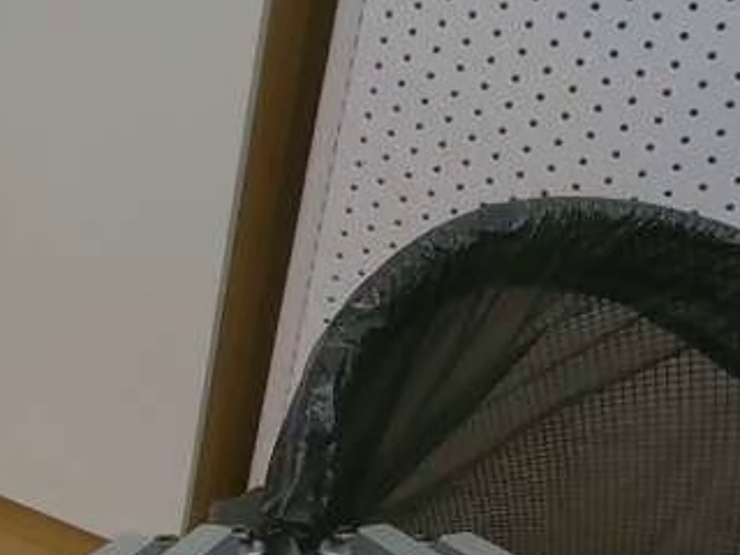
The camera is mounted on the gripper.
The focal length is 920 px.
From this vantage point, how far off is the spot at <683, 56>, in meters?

About 0.542 m

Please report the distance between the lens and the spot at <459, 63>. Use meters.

About 0.575 m

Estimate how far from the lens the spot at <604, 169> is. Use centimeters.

About 56.7 cm

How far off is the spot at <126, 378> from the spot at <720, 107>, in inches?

About 18.3 in

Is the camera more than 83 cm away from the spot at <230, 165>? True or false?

False

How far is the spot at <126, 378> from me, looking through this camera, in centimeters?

About 72.2 cm

